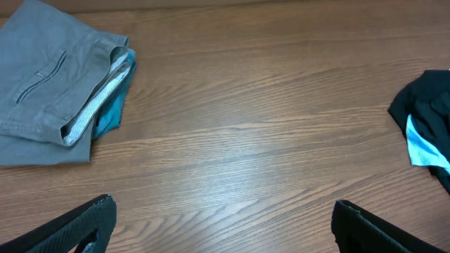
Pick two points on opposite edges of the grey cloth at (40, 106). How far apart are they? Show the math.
Actual size ≈ 29.2 cm
Opposite edges: (21, 164), (71, 16)
Size in pixels = √((71 − 21)² + (164 − 16)²) = 156 px
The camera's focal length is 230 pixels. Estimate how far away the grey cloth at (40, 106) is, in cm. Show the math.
Distance from the camera = focal length × actual size ÷ size in pixels = 230 × 29.2 ÷ 156 = 43.1 cm
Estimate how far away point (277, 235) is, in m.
0.428
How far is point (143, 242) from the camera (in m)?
0.401
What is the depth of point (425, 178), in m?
0.504
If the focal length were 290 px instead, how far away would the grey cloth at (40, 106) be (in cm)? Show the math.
Distance from the camera = focal length × actual size ÷ size in pixels = 290 × 29.2 ÷ 156 = 54.3 cm
